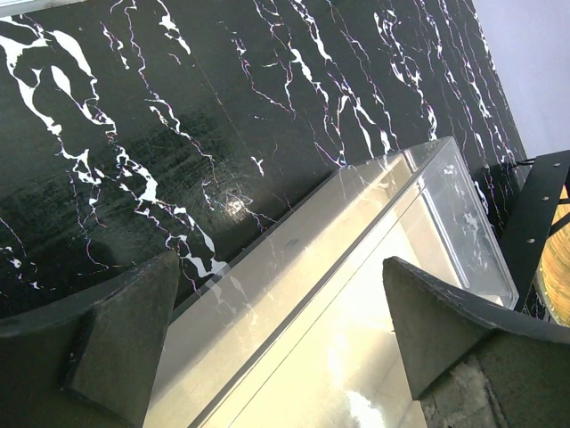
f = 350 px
<question>What's the additional depth of the point at <460, 143> compared with the point at <85, 96>? A rough figure will do.</question>
<answer>Roughly 27 cm.</answer>
<question>For this image, determine the depth of the point at <62, 69>. A rough figure will do.</question>
<answer>Roughly 18 cm.</answer>
<question>Which is nearest the camera out of the point at <334, 165> and the point at <139, 337>?</question>
<answer>The point at <139, 337>.</answer>
<question>How far is the point at <370, 114> from me, looking through this camera? A rough figure will do.</question>
<answer>Roughly 34 cm.</answer>
<question>The point at <447, 92> — depth? A rough figure will do.</question>
<answer>Roughly 45 cm.</answer>
